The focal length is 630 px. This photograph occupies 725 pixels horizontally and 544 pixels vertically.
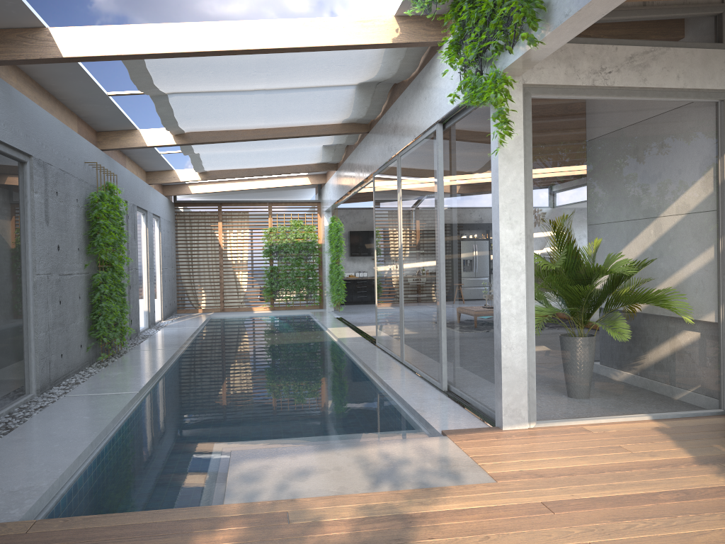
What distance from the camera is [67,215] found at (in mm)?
7598

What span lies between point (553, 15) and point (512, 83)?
75 centimetres

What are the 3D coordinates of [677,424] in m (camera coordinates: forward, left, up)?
(4.88, -2.44, -1.19)

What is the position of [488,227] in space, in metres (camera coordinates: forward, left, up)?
(5.29, -1.06, 0.37)

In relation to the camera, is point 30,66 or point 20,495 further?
point 30,66

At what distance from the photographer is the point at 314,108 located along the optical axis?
346 inches

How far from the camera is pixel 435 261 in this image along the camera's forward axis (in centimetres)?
660

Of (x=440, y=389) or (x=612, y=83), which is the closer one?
(x=612, y=83)

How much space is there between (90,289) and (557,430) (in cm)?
649

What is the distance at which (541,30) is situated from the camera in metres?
4.01

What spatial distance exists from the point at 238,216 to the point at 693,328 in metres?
14.7

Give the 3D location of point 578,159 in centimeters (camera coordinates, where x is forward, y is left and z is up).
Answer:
(495, -170, 89)

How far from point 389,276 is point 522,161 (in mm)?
4305

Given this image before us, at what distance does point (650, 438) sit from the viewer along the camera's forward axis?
4.51 meters

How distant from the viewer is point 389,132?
860 centimetres

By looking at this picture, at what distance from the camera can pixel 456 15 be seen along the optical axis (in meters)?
5.10

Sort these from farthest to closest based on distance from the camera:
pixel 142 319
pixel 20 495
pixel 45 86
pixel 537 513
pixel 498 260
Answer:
pixel 142 319 → pixel 45 86 → pixel 498 260 → pixel 20 495 → pixel 537 513

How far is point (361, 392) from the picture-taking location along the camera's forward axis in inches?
266

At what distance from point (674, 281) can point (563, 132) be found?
152cm

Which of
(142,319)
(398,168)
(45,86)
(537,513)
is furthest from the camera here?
(142,319)

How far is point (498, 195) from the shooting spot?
189 inches

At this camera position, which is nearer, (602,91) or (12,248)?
(602,91)

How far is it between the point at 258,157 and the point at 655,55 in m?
8.96
